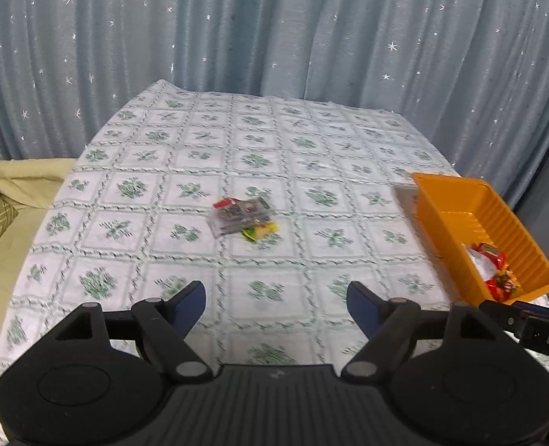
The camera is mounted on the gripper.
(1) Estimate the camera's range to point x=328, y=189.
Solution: 47.8 cm.
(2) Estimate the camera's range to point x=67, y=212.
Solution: 35.8 cm.
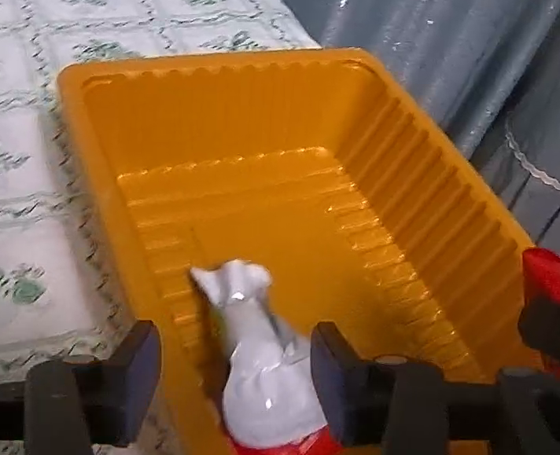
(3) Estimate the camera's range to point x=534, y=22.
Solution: 115.3 cm.
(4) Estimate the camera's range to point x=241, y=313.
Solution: 27.2 cm.
